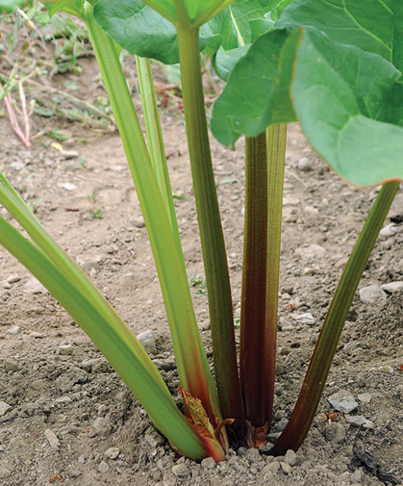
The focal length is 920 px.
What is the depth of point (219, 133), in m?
0.54
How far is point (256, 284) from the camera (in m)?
0.67
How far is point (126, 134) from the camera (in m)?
0.62
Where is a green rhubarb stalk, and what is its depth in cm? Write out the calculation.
Location: (157, 228)
Edge pixels: (88, 3), (212, 416)
Span in the image = √((212 - 88)² + (416 - 3)²) = 431 px
Physical span ≈ 29.2 cm
Depth = focal length · physical span / span in the image = 920 · 29.2 / 431 = 62.3 cm
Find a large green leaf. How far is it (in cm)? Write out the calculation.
Location: (257, 89)
Edge pixels: (225, 144), (295, 31)
Span in the image = √((295 - 225)² + (144 - 31)²) = 133 px
Physical span ≈ 7.8 cm
Depth = focal length · physical span / span in the image = 920 · 7.8 / 133 = 54.0 cm
